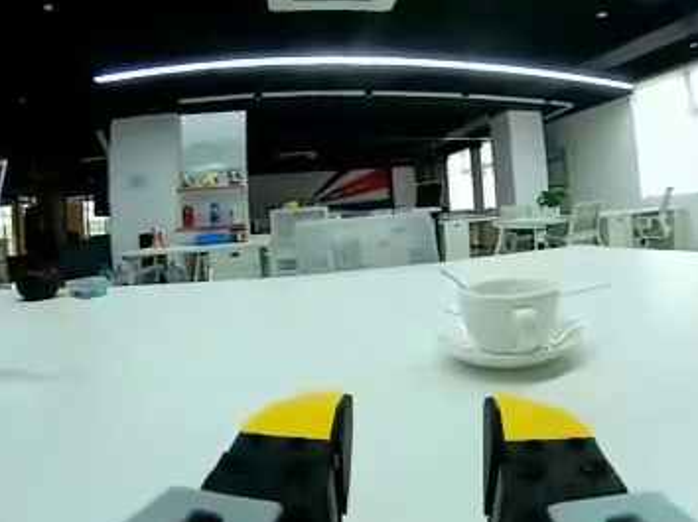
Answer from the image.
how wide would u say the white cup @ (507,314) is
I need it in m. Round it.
Looks like 0.09 m.
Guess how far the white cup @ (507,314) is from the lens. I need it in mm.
I'd estimate 352 mm.
